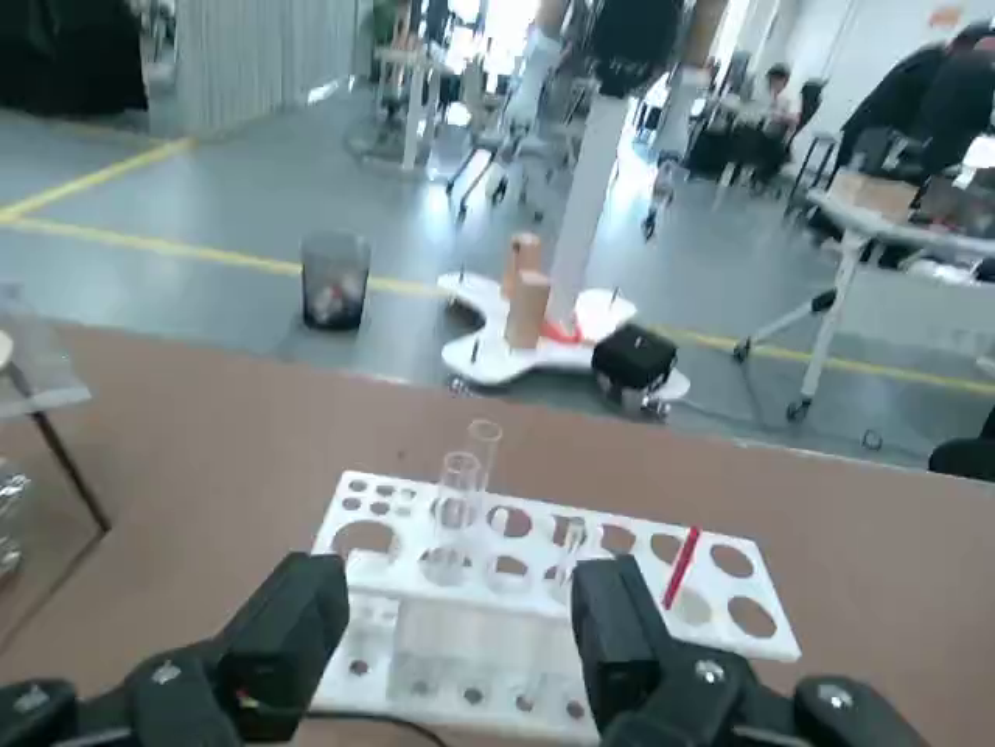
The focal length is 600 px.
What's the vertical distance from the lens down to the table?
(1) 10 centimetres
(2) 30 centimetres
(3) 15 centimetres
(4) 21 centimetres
(2) 30 centimetres
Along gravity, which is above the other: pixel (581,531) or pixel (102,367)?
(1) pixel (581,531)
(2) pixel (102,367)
(1) pixel (581,531)
